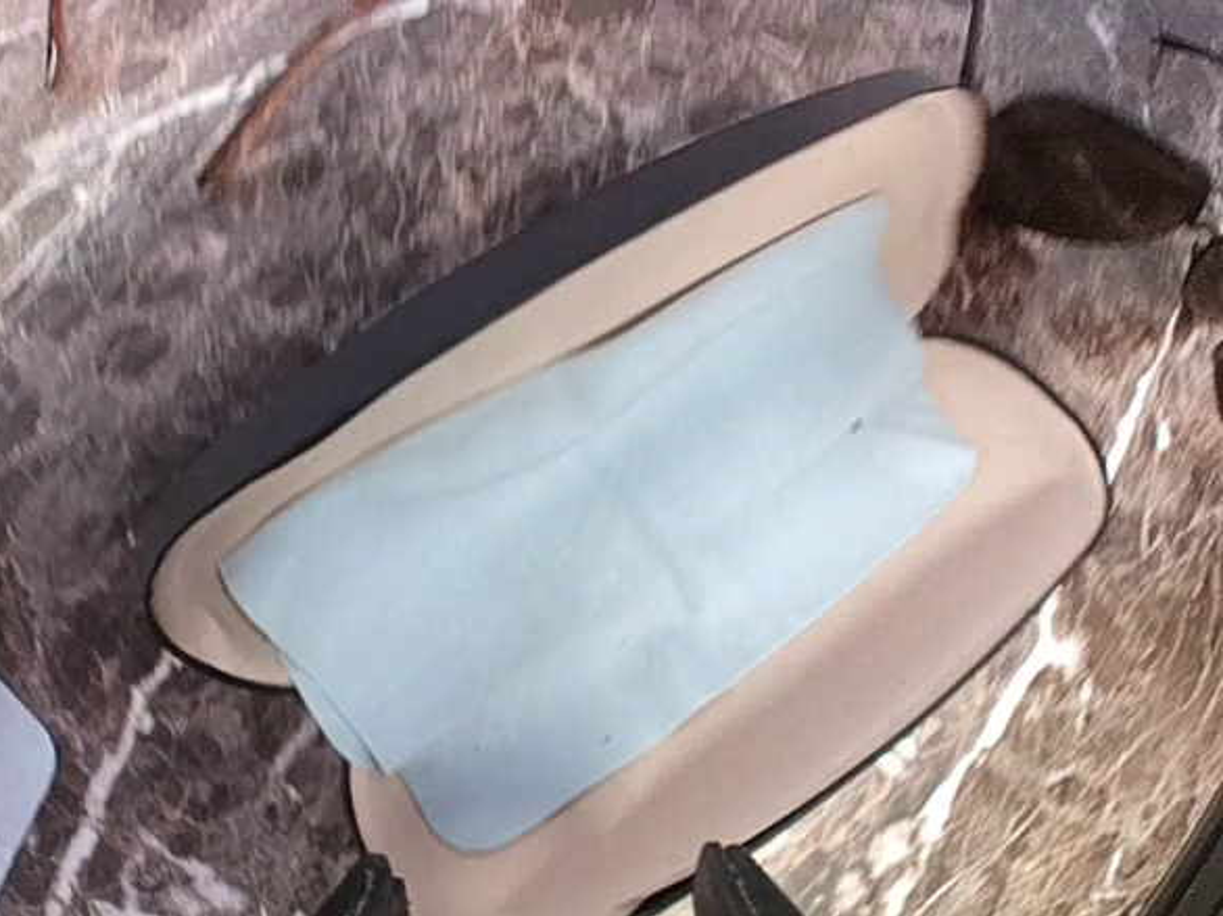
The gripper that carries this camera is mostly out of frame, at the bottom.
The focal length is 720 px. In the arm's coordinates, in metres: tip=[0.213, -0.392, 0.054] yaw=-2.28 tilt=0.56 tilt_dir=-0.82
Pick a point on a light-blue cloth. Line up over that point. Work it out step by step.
Light-blue cloth: at (501, 606)
Spot straight below the gripper: (546, 842)
Offset right in the image: about -0.007 m
Offset up in the image: about 0.040 m
Image right, in the arm's axes = (cos(yaw), sin(yaw)) = (cos(-2.28), sin(-2.28)) = (-0.651, -0.759)
Image up, in the arm's axes = (-sin(yaw), cos(yaw)) = (0.759, -0.651)
Move = offset right * image right + offset up * image up = -0.007 * (-0.651, -0.759) + 0.040 * (0.759, -0.651) = (0.035, -0.021) m
Target = tip + move = (0.213, -0.392) + (0.035, -0.021) = (0.248, -0.413) m
Distance to move = sqrt(0.035^2 + (-0.021)^2) = 0.041 m
Lined up before moving (within 0.02 m)? 0.041 >= 0.02, so no
